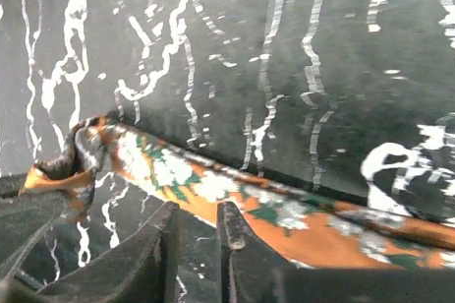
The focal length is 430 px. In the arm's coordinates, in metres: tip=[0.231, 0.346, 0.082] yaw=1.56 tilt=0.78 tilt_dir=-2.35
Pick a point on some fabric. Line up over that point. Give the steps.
Fabric: pixel (325, 232)
Spot straight below the gripper: (281, 156)
Gap right in the picture ≈ 0.029 m
Gap up in the picture ≈ -0.024 m
Picture right, in the arm's axes = (cos(yaw), sin(yaw)) = (cos(1.56), sin(1.56)) = (0.011, 1.000)
Picture up, in the arm's axes = (-sin(yaw), cos(yaw)) = (-1.000, 0.011)
Move = gap right × picture right + gap up × picture up = 0.029 × (0.011, 1.000) + (-0.024) × (-1.000, 0.011) = (0.024, 0.029) m
Target = tip + move = (0.231, 0.346) + (0.024, 0.029) = (0.255, 0.375) m
Length of the move = √(0.024² + 0.029²) = 0.038 m
Lined up before the move (within 0.02 m)? 0.038 ≥ 0.02, so no
